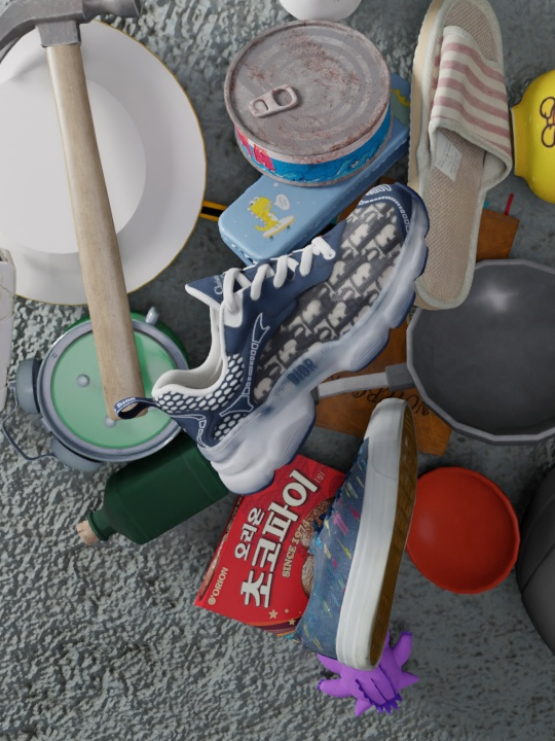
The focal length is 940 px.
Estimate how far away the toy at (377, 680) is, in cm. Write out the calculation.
Opposite edges: (320, 682), (417, 681)
Physical size across the line of sight ~ 9.5 cm
Size in the image = sqrt((417 - 320)**2 + (682 - 681)**2) = 97 px
Depth = focal length * physical size / size in the image = 940 * 9.5 / 97 = 92.1 cm
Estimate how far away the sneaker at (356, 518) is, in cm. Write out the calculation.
Opposite edges: (391, 398), (337, 661)
Physical size across the line of sight ~ 23.5 cm
Size in the image = sqrt((391 - 337)**2 + (661 - 398)**2) = 268 px
Depth = focal length * physical size / size in the image = 940 * 23.5 / 268 = 82.4 cm
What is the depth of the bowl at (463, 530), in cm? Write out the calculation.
Opposite edges: (462, 467), (462, 594)
Physical size across the line of sight ~ 12.0 cm
Size in the image = 594 - 467 = 127 px
Depth = focal length * physical size / size in the image = 940 * 12.0 / 127 = 88.8 cm
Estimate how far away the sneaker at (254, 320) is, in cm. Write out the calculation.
Opposite edges: (407, 184), (192, 440)
Physical size across the line of sight ~ 25.0 cm
Size in the image = sqrt((407 - 192)**2 + (440 - 184)**2) = 334 px
Depth = focal length * physical size / size in the image = 940 * 25.0 / 334 = 70.4 cm
